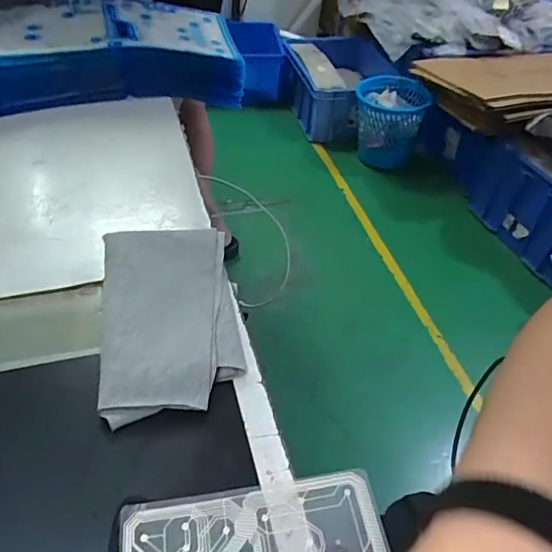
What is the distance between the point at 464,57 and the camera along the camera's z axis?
7.453 ft

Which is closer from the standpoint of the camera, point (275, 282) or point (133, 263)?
point (133, 263)

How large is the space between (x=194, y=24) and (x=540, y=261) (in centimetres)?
153.5

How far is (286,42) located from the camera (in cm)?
258.1

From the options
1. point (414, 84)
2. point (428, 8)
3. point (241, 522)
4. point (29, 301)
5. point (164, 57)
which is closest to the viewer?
point (241, 522)

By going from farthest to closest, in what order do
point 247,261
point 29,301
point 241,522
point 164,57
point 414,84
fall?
1. point 414,84
2. point 247,261
3. point 164,57
4. point 29,301
5. point 241,522

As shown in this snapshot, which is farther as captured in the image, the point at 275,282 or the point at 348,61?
the point at 348,61

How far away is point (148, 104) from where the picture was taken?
1.731 feet

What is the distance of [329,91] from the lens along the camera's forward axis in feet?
7.308

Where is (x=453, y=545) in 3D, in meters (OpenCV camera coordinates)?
(0.064, 0.097, 0.178)

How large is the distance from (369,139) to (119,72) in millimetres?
1792

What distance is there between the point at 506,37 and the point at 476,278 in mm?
1256

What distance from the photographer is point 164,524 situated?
23.5 cm

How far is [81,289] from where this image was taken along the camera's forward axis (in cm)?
33.8

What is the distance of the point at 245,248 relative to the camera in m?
1.709

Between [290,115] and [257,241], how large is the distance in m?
0.948

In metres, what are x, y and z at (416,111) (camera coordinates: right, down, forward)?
(0.583, -0.680, 2.057)

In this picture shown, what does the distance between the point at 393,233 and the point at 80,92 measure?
1.513 m

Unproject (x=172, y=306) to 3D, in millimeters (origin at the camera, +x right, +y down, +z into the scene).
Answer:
(-64, 19, 310)

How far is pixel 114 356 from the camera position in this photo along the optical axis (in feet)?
0.926

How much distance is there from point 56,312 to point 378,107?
1935mm

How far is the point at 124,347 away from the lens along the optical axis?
28.6 cm

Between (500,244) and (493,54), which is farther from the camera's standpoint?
(493,54)
